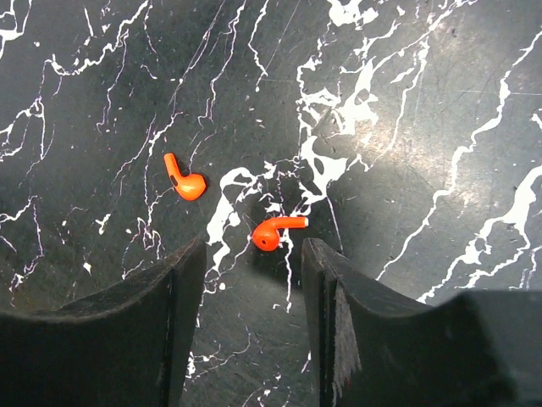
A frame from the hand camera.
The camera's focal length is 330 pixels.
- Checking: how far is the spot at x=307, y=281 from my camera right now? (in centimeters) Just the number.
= 12.9
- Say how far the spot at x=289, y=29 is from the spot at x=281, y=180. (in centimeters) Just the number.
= 8.3
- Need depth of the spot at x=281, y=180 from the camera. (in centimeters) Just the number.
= 19.3
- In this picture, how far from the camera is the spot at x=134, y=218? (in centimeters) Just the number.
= 21.6
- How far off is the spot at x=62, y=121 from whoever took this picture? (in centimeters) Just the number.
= 21.9
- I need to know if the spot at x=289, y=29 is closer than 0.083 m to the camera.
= no
